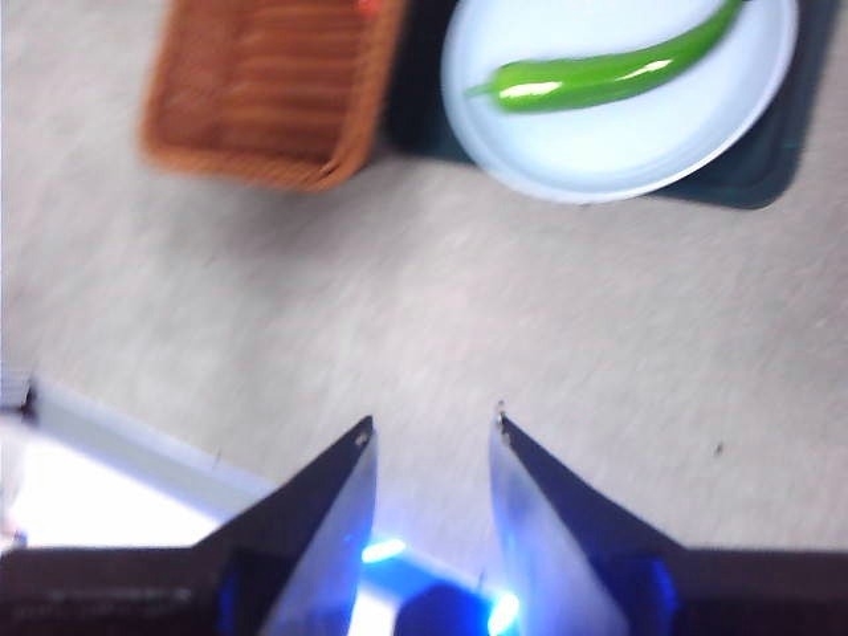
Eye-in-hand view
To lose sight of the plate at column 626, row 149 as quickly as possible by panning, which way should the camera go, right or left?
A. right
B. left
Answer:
B
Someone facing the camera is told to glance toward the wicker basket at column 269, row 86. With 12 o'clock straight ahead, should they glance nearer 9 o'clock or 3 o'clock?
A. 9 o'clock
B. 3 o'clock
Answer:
B
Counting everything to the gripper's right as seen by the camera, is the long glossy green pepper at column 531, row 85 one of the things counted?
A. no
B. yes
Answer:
B
